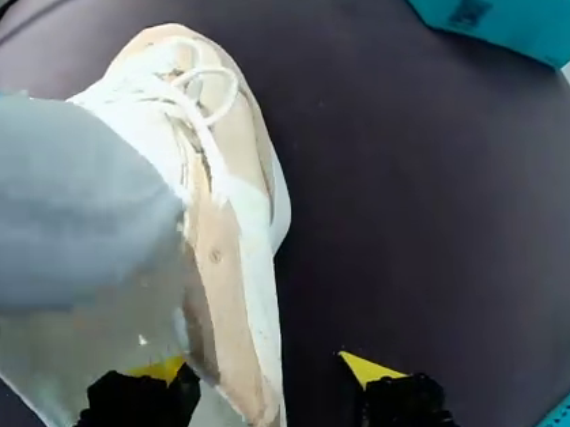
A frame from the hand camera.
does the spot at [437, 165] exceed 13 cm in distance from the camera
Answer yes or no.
yes
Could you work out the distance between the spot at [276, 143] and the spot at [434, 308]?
14.7 cm
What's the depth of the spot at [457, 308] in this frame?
16.0 cm
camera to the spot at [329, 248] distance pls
16.5 cm
